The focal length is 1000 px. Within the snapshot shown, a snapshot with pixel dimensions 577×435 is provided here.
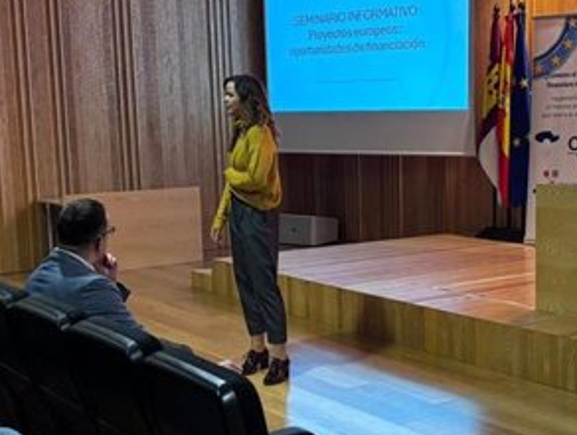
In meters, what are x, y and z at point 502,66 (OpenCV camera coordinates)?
(1.72, -1.21, 7.94)

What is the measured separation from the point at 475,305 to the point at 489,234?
2811mm

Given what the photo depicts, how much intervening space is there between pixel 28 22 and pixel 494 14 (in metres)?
3.98

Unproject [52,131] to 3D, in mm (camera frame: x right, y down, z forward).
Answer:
(-2059, -746, 9152)

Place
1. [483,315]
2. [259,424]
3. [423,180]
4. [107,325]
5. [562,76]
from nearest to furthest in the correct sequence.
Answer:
1. [259,424]
2. [107,325]
3. [483,315]
4. [562,76]
5. [423,180]

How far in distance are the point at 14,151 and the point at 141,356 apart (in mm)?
7242

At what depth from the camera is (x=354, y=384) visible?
16.6 ft

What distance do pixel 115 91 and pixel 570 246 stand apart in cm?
542

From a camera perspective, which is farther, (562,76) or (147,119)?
(147,119)

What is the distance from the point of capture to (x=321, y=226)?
994cm

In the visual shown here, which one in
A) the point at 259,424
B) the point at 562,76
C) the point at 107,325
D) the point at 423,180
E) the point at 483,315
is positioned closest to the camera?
the point at 259,424

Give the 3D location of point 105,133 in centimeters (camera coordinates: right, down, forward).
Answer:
(-165, -76, 942)

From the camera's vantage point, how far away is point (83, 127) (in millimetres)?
9301

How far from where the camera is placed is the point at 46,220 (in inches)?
357

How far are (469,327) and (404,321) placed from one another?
567 millimetres

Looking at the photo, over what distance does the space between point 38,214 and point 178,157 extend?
4.90 feet

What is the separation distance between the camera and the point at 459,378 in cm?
510

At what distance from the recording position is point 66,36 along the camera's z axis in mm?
9156

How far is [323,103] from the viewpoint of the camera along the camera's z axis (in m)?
9.42

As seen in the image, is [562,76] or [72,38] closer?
[562,76]

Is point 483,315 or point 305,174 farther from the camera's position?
point 305,174

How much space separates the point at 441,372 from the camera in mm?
5235

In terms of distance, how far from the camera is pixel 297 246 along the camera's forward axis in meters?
10.0
